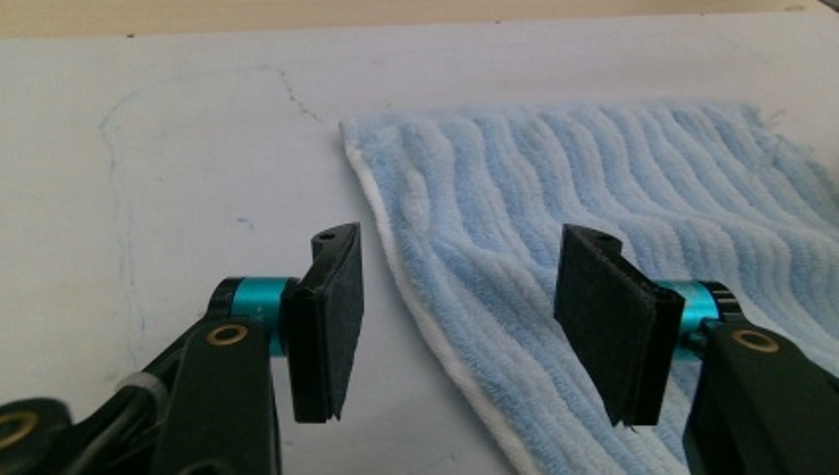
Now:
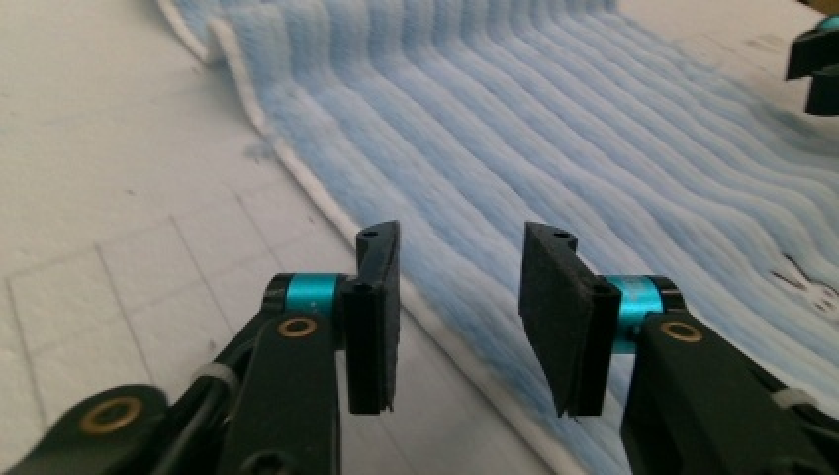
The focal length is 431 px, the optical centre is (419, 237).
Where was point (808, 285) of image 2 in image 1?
out of view
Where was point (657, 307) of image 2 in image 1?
on the gripper
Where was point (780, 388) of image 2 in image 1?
on the gripper
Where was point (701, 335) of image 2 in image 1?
on the gripper
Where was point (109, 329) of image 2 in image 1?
out of view
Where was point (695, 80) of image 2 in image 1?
out of view
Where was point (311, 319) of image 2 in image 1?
on the gripper
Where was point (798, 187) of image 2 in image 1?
out of view
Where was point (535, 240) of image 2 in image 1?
on the gripper
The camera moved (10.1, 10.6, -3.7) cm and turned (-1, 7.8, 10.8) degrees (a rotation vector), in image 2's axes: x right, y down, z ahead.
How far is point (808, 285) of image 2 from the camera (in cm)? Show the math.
Match in image 1: out of view, so can't triangulate
Estimated depth ≈ 16.7 cm
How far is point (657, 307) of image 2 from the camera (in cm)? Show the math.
Match in image 1: it moves with the camera, so can't triangulate
Estimated depth ≈ 7.7 cm
